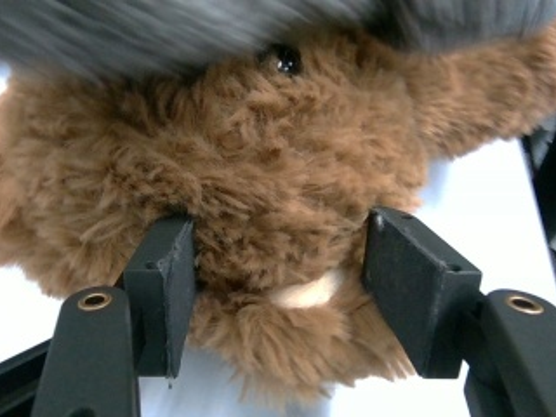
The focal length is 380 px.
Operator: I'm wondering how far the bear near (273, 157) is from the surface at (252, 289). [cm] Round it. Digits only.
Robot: 3
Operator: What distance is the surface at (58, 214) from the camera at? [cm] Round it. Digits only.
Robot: 9
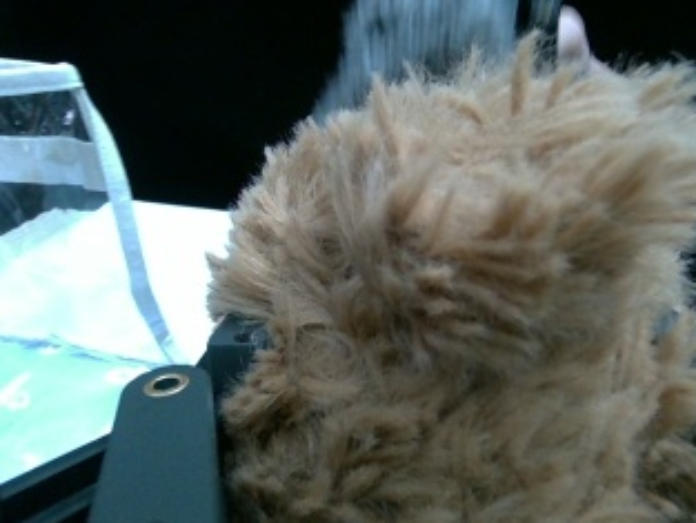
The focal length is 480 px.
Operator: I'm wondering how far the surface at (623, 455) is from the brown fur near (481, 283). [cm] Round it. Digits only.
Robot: 3
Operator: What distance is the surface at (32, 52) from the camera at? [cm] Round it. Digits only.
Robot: 141
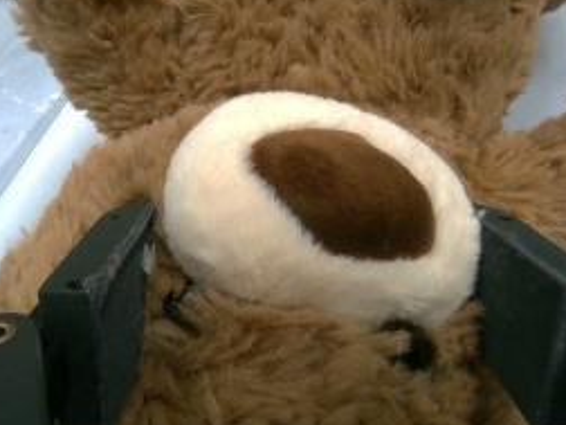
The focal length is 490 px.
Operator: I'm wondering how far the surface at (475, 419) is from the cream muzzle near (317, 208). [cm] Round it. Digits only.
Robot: 5
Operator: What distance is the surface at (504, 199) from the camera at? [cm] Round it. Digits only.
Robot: 13
